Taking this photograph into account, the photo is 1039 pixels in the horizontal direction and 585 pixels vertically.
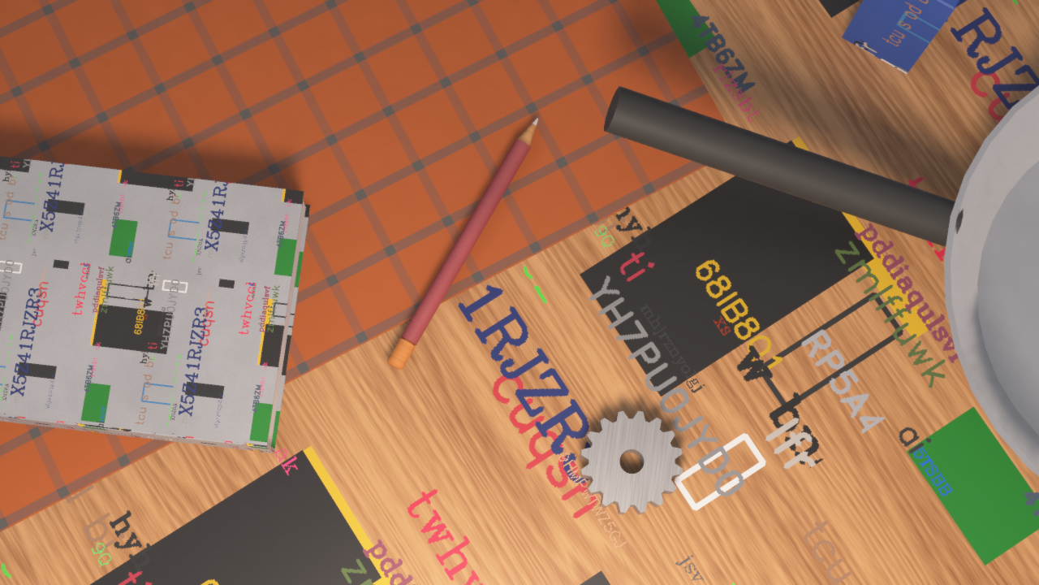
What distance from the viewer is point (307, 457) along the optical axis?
2.619 ft

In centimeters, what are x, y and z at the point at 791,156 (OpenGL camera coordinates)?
(12.5, 6.3, -76.7)

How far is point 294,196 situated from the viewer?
2.606 feet

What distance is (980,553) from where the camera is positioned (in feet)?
2.60

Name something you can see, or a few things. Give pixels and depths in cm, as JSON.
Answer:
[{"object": "pen", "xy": [461, 249], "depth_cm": 80.9}]

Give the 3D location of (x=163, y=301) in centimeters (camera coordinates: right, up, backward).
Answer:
(-16.7, -0.4, -78.4)

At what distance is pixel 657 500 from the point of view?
0.78m

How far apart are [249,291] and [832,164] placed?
10.97 inches

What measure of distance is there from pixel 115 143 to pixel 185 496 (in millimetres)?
179

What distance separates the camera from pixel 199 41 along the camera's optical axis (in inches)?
32.98

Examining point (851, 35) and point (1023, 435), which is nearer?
point (1023, 435)

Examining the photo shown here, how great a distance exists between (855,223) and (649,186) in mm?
103

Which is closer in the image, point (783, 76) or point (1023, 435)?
point (1023, 435)

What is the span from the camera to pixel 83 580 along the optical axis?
2.579 ft

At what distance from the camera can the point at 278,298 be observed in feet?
2.57

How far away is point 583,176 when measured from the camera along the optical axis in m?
0.83

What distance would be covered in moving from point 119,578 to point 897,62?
454mm
